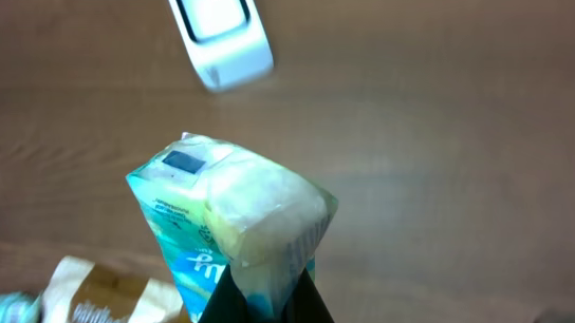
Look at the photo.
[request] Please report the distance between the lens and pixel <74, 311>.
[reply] Around 351 millimetres.
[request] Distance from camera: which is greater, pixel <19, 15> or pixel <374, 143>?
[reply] Pixel <19, 15>, by depth.
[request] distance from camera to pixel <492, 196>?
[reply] About 357 millimetres.
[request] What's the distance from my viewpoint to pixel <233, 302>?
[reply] Somewhere near 71 millimetres.
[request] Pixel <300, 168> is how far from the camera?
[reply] The camera is 390 millimetres from pixel <300, 168>.
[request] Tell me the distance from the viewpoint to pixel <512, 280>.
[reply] 335 millimetres or so.
